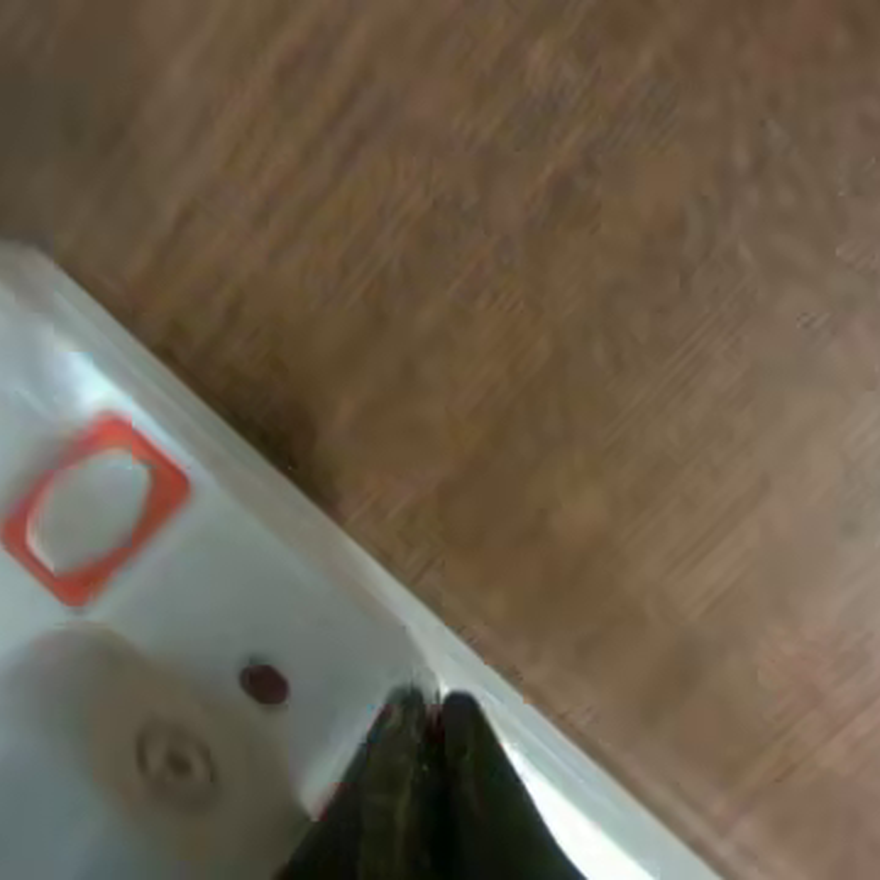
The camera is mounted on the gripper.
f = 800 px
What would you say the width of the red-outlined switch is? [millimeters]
I'd estimate 15 millimeters.
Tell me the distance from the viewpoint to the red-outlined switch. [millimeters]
Depth: 100 millimeters.
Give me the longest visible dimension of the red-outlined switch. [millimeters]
I'd guess 23 millimeters.
